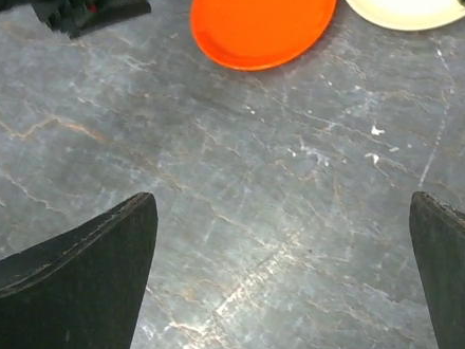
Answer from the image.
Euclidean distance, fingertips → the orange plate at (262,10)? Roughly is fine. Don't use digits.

thirty-five centimetres

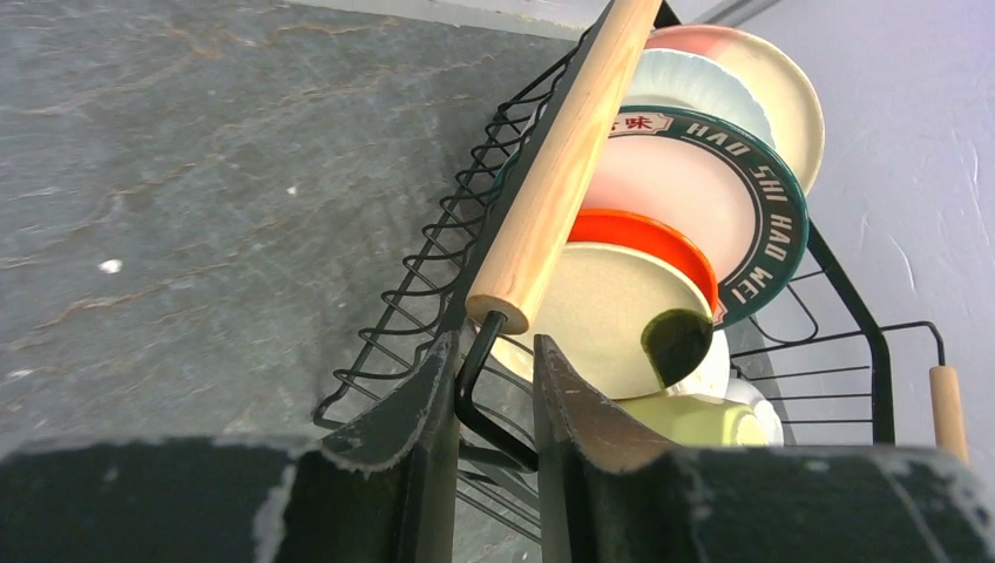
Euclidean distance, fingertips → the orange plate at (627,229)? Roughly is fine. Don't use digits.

eighteen centimetres

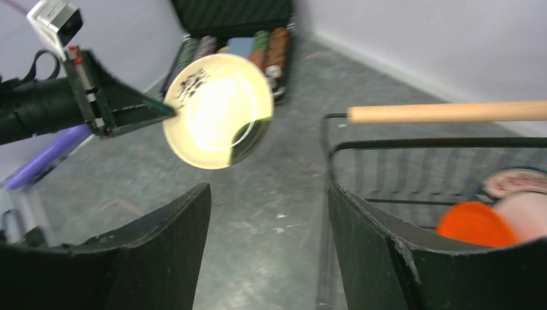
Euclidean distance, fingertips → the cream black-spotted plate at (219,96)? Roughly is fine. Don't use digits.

twenty-six centimetres

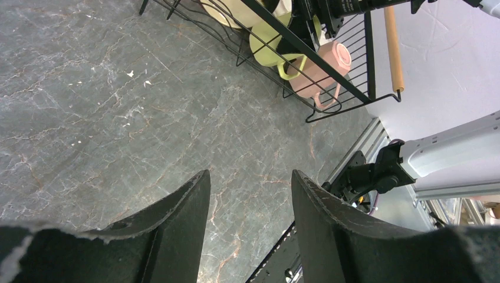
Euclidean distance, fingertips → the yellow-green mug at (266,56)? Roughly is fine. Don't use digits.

thirty-eight centimetres

